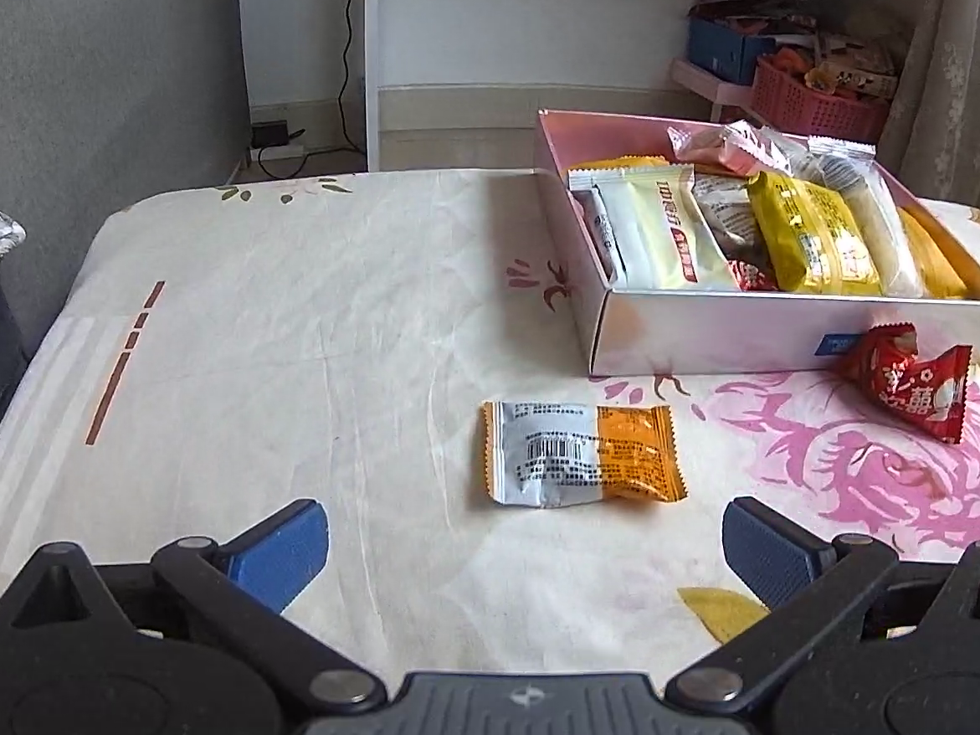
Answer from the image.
**Question:** Measuring x from the photo's centre, increasing to the right, is the flowered cloth at [330, 343]'s horizontal error positive or negative?
**Answer:** negative

**Question:** If the photo were rotated 180 degrees, would the red packet at [911, 381] be to the right or left of the silver-and-orange packet at [581, 456]?
**Answer:** left

**Question:** From the camera's view, would pushing the red packet at [911, 381] on its right side make it slide toward the silver-and-orange packet at [581, 456]?
**Answer:** yes

